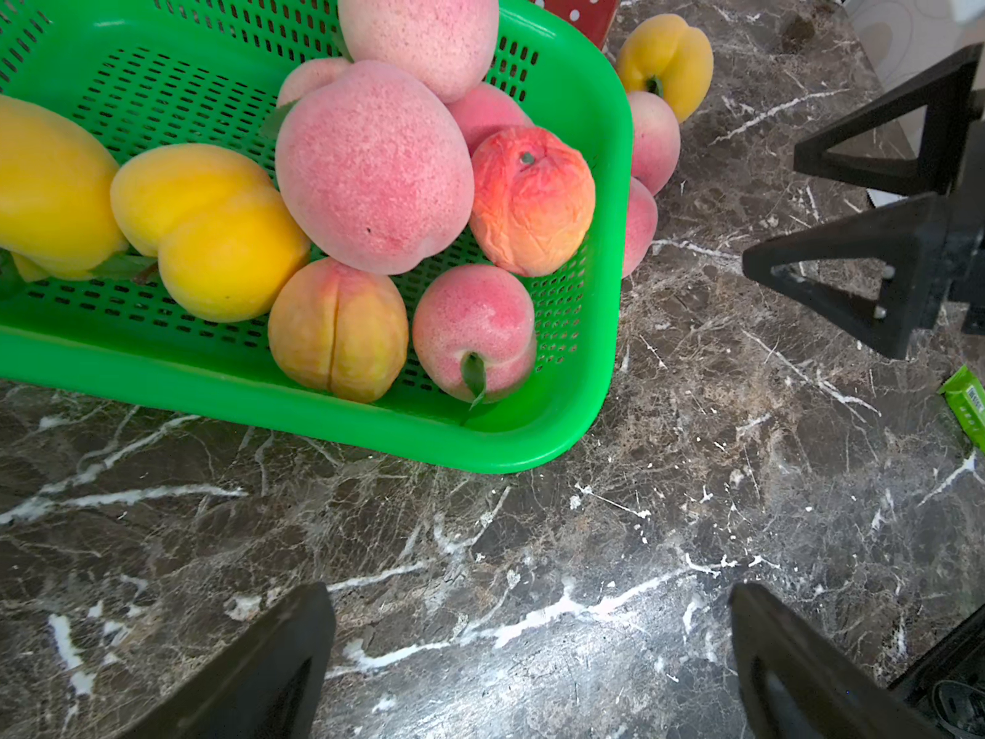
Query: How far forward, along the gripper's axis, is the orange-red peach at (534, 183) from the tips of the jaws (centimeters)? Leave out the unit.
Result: 16
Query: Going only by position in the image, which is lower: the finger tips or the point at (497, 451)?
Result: the finger tips
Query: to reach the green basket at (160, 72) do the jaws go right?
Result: no
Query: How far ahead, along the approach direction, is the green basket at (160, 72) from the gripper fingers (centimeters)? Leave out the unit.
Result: 26
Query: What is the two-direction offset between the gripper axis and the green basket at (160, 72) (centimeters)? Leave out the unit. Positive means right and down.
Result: [-24, -13]
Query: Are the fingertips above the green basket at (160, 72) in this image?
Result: no
